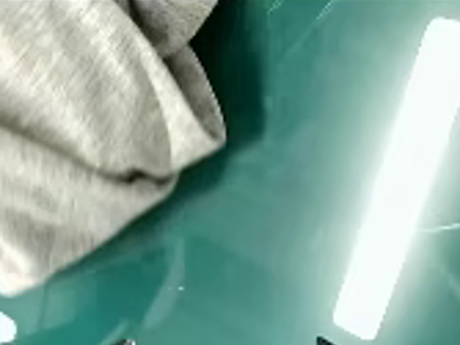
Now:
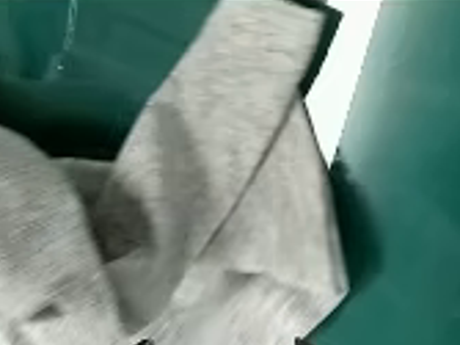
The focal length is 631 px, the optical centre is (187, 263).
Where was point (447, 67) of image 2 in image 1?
out of view
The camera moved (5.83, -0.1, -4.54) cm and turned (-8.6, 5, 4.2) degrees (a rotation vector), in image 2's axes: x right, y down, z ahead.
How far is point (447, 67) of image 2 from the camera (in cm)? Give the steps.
In image 1: out of view, so can't triangulate
Depth ~ 21.3 cm
